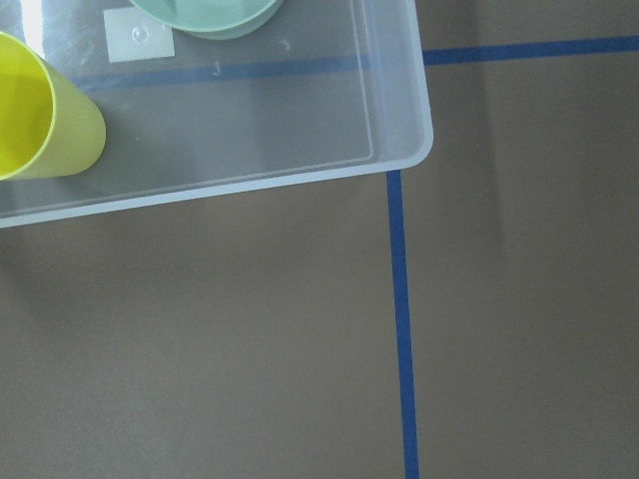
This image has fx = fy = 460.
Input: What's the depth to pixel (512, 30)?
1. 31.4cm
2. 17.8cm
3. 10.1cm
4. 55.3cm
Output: 1
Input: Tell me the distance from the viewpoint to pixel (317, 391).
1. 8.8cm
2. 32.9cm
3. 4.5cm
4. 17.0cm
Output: 2
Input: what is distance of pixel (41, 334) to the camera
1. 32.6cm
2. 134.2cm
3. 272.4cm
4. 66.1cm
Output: 1
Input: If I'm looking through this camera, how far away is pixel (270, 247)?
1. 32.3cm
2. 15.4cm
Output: 1
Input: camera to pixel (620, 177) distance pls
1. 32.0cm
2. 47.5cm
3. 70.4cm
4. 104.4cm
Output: 1
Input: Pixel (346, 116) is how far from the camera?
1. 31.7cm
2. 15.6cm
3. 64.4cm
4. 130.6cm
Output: 1
